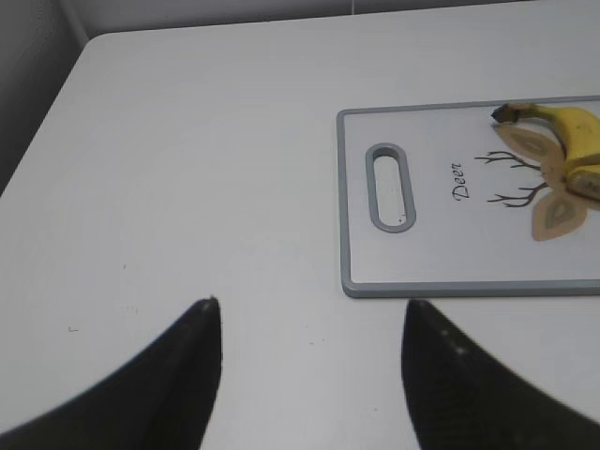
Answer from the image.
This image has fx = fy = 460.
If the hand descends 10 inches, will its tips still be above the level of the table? No.
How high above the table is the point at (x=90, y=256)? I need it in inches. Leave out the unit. 0.0
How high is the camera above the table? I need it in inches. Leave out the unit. 13.1
